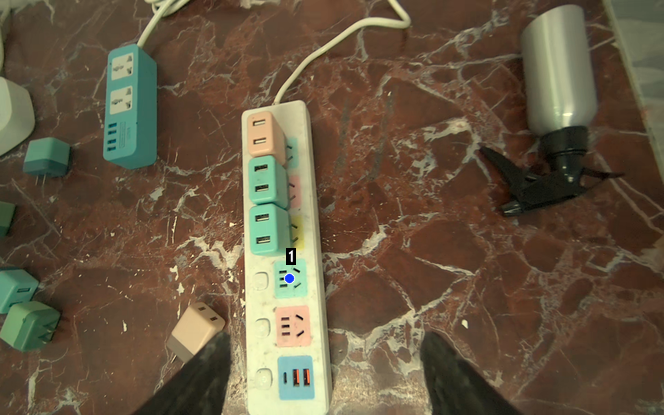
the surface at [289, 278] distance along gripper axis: 4.7 inches
